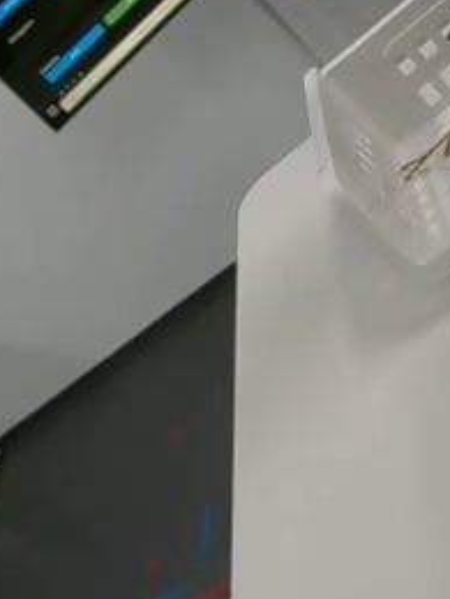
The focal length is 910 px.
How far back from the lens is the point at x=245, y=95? It's 100.2 inches away.
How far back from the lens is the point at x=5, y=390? It's 124.8 inches away.
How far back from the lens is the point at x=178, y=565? It's 81.7 inches away.
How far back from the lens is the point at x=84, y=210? It's 108.8 inches away.
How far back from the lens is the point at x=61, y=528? It's 102.1 inches away.
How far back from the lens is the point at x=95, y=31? It's 75.3 inches away.
